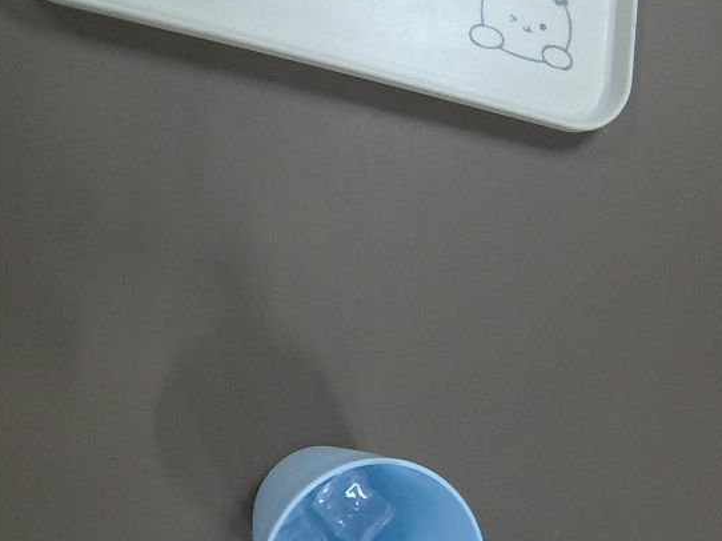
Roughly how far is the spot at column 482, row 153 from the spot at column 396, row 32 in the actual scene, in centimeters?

7.2 cm

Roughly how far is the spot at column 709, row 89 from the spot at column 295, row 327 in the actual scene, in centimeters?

27.6 cm

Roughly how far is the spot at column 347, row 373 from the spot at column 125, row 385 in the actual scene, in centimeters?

9.4 cm

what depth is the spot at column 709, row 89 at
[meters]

0.360 m

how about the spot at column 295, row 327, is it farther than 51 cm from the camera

no

